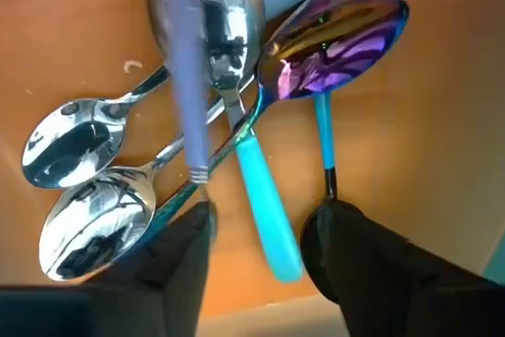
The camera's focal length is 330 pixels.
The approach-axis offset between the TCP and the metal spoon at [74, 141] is 0.8 in.
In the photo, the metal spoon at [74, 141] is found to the left of the gripper.
